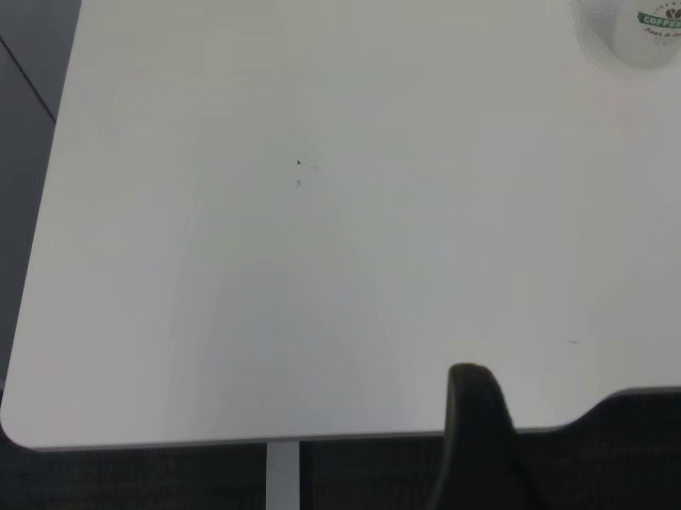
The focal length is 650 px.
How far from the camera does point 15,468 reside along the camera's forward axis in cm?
128.5

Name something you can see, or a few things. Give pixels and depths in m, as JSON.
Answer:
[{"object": "cup", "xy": [640, 32], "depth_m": 0.572}]

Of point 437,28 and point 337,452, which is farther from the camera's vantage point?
point 337,452

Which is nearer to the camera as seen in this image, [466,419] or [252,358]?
[466,419]

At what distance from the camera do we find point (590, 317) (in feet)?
1.636

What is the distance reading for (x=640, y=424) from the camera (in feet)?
4.104

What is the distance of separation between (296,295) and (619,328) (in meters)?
0.247

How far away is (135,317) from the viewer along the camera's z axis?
510 mm

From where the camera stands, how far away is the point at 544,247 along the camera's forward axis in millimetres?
525

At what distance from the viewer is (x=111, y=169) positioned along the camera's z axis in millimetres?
569

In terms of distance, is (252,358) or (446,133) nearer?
(252,358)

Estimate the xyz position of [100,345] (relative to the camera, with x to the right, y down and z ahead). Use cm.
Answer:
(-18.8, 6.4, 50.1)

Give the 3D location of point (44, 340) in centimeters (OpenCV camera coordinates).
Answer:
(-23.2, 6.0, 50.4)

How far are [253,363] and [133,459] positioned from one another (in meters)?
0.915

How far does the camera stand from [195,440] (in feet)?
1.540

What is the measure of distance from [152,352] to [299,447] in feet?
2.684

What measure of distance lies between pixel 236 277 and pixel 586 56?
0.380 meters

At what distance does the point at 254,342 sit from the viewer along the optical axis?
49.8 centimetres
